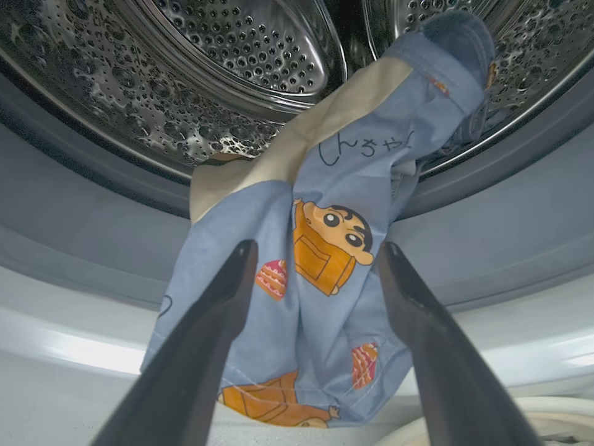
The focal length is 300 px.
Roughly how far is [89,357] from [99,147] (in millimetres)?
138

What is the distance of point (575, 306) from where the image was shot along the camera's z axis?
130mm

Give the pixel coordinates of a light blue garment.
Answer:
[362, 167]

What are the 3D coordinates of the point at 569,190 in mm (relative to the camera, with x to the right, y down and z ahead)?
(95, -11, 95)

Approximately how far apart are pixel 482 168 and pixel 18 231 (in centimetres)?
21.1

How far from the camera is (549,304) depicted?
0.433 ft

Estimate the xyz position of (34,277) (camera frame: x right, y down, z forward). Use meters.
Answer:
(-0.120, 0.025, 0.149)

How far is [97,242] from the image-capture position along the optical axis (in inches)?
6.41

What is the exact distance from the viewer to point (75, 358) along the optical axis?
21.2 cm

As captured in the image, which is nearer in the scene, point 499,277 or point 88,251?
point 499,277

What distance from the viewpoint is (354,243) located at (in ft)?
0.408

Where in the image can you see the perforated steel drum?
(231, 55)

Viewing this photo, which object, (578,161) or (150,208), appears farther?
(150,208)

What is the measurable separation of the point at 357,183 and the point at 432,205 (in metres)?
0.045

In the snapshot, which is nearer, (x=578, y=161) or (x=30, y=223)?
(x=578, y=161)

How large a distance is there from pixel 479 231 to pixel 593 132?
0.052 m

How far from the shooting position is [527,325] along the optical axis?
15.0cm

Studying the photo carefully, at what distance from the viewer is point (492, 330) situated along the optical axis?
0.158 metres

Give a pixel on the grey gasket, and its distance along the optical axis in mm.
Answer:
[552,204], 99 mm

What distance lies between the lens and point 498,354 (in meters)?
0.172
